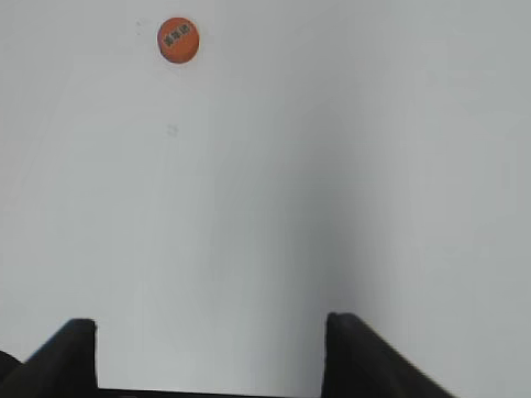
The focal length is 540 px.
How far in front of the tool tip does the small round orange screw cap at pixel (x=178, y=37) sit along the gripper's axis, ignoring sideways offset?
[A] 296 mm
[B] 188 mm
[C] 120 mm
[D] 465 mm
A
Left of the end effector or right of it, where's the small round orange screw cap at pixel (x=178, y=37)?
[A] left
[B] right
A
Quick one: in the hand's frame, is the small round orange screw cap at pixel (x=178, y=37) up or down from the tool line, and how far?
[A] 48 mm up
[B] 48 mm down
A
